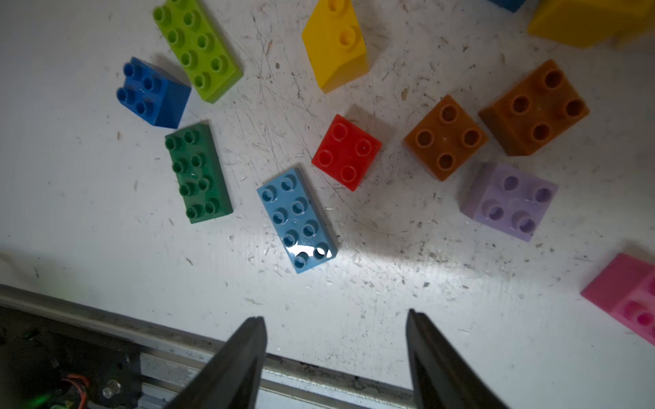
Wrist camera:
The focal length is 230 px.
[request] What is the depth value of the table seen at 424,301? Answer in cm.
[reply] Somewhere near 16 cm.
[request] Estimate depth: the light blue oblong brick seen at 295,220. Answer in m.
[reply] The depth is 0.16 m.
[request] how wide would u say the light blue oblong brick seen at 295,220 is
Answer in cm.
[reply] Best guess: 3 cm.
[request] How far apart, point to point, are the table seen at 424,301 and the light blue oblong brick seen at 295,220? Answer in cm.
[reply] Roughly 10 cm in a straight line.
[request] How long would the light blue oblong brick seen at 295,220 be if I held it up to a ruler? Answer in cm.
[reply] About 6 cm.
